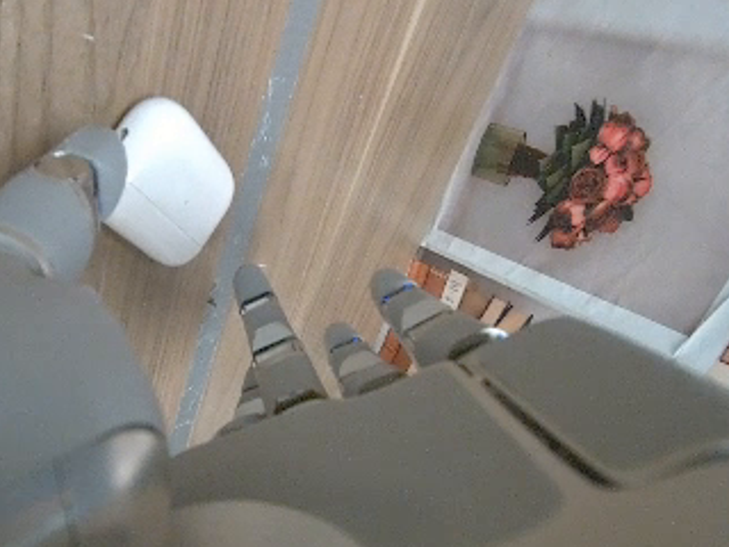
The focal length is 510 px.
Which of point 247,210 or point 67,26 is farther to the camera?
point 247,210

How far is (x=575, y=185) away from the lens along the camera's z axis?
1.421ft

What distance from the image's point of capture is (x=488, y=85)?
1.412ft

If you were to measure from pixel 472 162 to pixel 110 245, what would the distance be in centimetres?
34.9

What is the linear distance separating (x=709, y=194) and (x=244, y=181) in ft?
1.04

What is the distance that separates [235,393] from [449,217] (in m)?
0.25

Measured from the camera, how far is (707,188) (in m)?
0.40

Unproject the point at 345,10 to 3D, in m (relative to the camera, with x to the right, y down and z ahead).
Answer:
(-0.011, -0.107, 0.231)

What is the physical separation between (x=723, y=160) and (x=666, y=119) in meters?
0.04

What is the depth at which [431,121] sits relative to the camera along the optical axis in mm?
375

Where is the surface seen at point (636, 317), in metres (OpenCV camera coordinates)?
(0.182, 0.029, 0.429)

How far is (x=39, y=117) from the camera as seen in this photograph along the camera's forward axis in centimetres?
12.8

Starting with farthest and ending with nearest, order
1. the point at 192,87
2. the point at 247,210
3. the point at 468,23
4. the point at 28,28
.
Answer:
the point at 468,23
the point at 247,210
the point at 192,87
the point at 28,28

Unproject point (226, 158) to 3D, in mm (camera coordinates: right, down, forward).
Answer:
(-59, -45, 207)

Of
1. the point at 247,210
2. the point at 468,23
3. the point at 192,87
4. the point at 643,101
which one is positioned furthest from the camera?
the point at 643,101

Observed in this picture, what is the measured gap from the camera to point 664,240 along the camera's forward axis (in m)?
0.41

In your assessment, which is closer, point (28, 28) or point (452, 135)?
point (28, 28)

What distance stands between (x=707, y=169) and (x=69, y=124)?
1.296 ft

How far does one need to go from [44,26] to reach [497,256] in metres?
0.40

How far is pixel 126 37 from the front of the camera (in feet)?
0.46

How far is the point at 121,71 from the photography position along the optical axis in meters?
0.14

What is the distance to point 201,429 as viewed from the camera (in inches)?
12.06

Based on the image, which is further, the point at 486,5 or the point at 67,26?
the point at 486,5
